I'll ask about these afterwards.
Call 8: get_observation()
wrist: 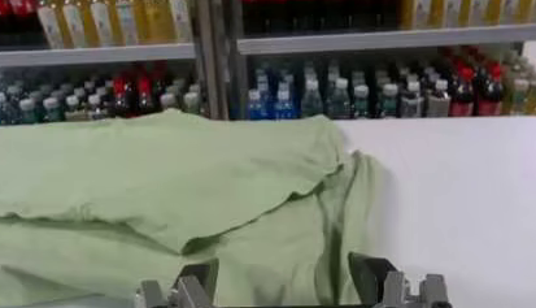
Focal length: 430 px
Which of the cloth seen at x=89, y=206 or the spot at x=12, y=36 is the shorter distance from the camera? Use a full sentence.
Out of the cloth seen at x=89, y=206 and the spot at x=12, y=36, closest to the camera is the cloth seen at x=89, y=206.
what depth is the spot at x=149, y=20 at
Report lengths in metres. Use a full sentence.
From where the picture was taken, the spot at x=149, y=20 is about 1.169 meters away.
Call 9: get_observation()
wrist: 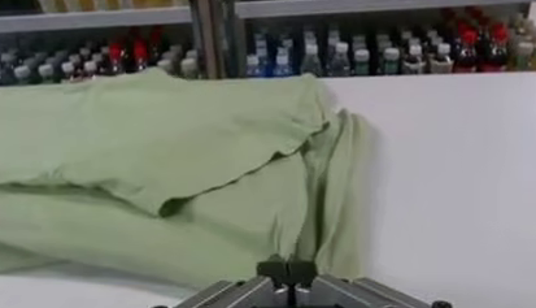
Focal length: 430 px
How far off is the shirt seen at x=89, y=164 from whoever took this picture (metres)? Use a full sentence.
The shirt seen at x=89, y=164 sits 0.349 meters from the camera.
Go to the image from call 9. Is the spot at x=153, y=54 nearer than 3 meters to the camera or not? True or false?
True.
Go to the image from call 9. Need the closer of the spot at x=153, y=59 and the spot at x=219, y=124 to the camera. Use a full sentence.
Of the two, the spot at x=153, y=59 and the spot at x=219, y=124, the one nearest the camera is the spot at x=219, y=124.
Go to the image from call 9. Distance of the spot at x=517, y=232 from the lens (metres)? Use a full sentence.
The spot at x=517, y=232 sits 0.261 meters from the camera.
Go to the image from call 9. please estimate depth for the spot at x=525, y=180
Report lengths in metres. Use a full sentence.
The depth at the spot at x=525, y=180 is 0.304 meters.
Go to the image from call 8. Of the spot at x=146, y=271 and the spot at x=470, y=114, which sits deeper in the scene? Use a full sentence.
Between the spot at x=146, y=271 and the spot at x=470, y=114, the one lying at greater depth is the spot at x=470, y=114.
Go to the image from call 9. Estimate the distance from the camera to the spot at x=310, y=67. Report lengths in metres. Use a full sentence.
The camera sees the spot at x=310, y=67 at a depth of 1.197 meters.
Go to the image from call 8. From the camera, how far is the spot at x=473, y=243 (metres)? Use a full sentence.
Relative to the camera, the spot at x=473, y=243 sits at a depth of 0.296 meters.
